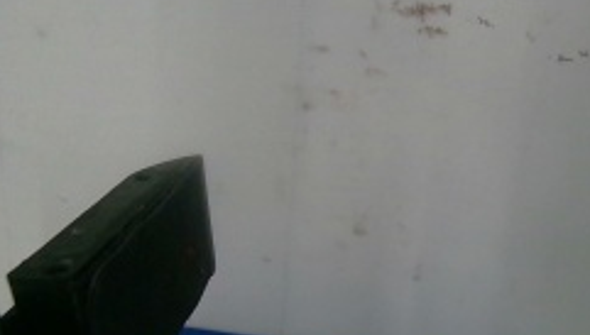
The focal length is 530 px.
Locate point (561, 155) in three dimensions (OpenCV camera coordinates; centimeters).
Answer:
(14.0, -0.6, 26.2)

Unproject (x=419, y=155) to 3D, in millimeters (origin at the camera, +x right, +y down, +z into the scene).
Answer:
(68, -7, 282)

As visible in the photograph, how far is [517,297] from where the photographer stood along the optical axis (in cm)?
28.7

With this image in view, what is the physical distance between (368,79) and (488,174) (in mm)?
82

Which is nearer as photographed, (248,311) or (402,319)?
(402,319)

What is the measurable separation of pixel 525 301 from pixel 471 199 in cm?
6.8

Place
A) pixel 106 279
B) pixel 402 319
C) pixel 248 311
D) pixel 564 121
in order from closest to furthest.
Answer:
pixel 106 279
pixel 564 121
pixel 402 319
pixel 248 311

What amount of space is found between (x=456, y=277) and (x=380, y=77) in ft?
0.40

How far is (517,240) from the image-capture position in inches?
11.00

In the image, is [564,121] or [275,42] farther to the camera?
[275,42]

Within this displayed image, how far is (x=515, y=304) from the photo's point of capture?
0.947ft

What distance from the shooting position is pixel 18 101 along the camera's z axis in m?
0.34

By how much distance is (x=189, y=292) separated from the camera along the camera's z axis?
9.2 centimetres

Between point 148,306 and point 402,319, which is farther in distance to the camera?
point 402,319

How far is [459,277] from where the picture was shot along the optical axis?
0.961 ft

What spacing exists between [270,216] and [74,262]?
0.806 feet

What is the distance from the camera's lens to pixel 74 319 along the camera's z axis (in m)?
0.07

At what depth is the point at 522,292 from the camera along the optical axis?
286 millimetres

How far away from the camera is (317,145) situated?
0.29 metres

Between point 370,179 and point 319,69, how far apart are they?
6.6cm

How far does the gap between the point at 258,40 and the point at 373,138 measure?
81 mm

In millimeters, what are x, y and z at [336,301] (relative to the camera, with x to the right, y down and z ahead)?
(26, 79, 316)

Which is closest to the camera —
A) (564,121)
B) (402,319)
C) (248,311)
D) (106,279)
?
(106,279)
